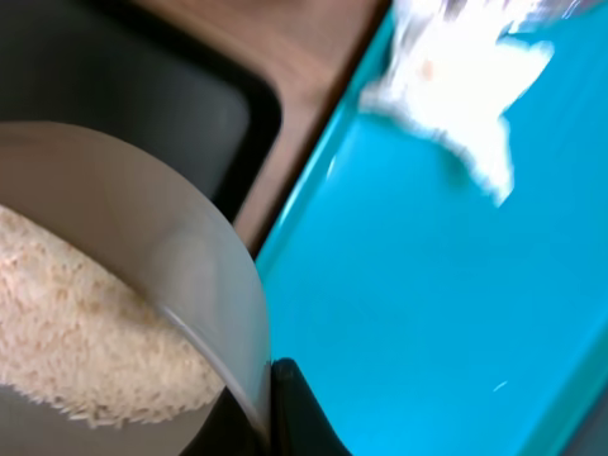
Prompt: what is the distance from camera to the spot at (95, 25) minus the distance to the spot at (170, 290)
Response: 13.7 cm

Prompt: The spot at (563, 373) vs the spot at (170, 369): is the first one farther from the camera?
Response: Yes

Prompt: Camera-wise, the spot at (332, 84) or the spot at (337, 394), which is closer?
Response: The spot at (332, 84)

Prompt: If I'm looking through this camera, how far away is the spot at (279, 141)?
Response: 24.7 cm

Prompt: Estimate the real-world distance between the spot at (170, 369) and the spot at (337, 394).
Response: 21.1 cm

